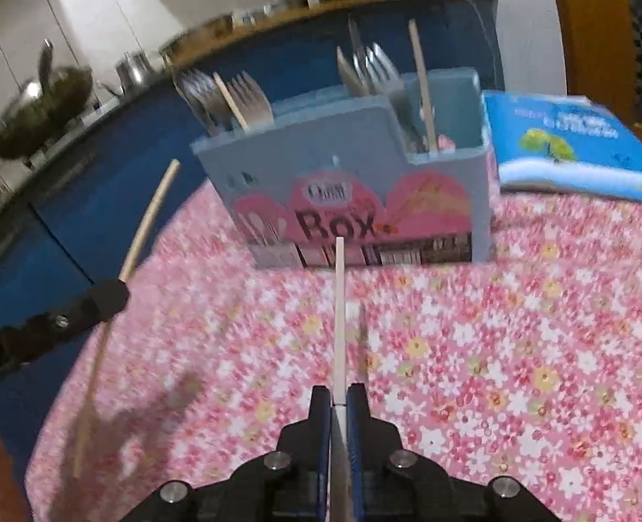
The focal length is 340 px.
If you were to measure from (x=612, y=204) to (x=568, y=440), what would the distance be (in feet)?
0.652

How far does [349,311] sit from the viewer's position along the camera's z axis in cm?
20.5

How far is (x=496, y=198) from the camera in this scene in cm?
24.4

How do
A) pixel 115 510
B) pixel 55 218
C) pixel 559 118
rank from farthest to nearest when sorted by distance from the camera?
pixel 55 218, pixel 559 118, pixel 115 510

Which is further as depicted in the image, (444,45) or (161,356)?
(444,45)

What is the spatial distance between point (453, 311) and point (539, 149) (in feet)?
0.663

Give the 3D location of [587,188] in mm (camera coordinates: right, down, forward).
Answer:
(210, -67, 204)

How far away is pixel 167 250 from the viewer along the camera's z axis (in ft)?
1.262

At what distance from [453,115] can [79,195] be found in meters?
0.614

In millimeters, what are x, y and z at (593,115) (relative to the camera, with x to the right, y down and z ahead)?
(357, -216, 312)

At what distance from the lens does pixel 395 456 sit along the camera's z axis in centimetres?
7.2

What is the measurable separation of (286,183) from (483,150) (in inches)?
4.62

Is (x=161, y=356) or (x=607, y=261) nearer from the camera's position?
(x=607, y=261)

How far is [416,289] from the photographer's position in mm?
200

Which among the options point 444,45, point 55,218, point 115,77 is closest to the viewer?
point 55,218

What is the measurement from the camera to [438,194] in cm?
18.2

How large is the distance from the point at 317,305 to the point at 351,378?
0.206 ft

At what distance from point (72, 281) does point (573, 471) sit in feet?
2.461

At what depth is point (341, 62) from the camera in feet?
0.598

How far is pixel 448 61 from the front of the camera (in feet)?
3.076

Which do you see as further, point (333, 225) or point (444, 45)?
point (444, 45)

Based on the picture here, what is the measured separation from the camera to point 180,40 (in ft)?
2.175

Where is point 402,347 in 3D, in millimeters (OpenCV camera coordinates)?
(44, 46, 173)
